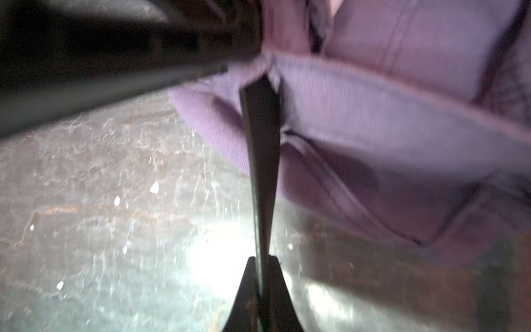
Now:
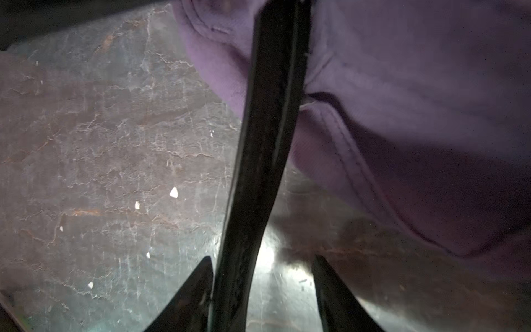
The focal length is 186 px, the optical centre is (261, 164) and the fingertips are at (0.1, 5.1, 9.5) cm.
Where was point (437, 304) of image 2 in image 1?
[378, 276]
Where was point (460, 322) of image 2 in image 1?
[395, 289]
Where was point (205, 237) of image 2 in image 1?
[183, 228]
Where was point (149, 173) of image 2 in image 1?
[131, 169]
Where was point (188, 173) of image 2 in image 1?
[170, 169]
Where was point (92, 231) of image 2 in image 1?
[67, 228]
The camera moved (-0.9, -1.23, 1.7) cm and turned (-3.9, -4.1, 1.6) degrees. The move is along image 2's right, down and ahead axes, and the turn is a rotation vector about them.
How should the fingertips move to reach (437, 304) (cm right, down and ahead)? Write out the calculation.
Same point in image 1: (378, 276)
Lens distortion: small
Corrected for the turn = (378, 276) rotated by (3.9, 4.1, -1.6) degrees = (396, 261)
Parallax in y = 261 - 304 = -43 px
Pixels from centre = 261 - 164 = 97 px
Depth = (focal length * move down - pixels from centre * move ahead) / parallax = (186 * (-1.23) - 97 * 1.7) / (-43) = (-228.78 - 164.9) / (-43) = -393.68 / (-43) = 9.2 cm
Right of the camera: about 8.7 cm
Down from the camera: about 6.5 cm
From the fingertips = (right, down, depth) - fingertips = (8.7, 6.5, 9.2) - (0.1, 5.1, 9.5) = (8.6, 1.4, -0.3) cm
If I closed now, would that point be between the fingertips? no
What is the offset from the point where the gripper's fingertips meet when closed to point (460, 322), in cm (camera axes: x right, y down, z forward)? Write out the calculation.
Same point in image 1: (395, 289)
Lens distortion: small
Corrected for the turn = (395, 289) rotated by (3.9, 4.1, -1.6) degrees = (413, 274)
Parallax in y = 274 - 322 = -48 px
Pixels from centre = 274 - 164 = 110 px
Depth = (focal length * move down - pixels from centre * move ahead) / parallax = (186 * (-1.23) - 110 * 1.7) / (-48) = (-228.78 - 187) / (-48) = -415.78 / (-48) = 8.7 cm
Right of the camera: about 9.3 cm
Down from the camera: about 6.9 cm
From the fingertips = (right, down, depth) - fingertips = (9.3, 6.9, 8.7) - (0.1, 5.1, 9.5) = (9.2, 1.8, -0.8) cm
If I closed now, would that point be between the fingertips? no
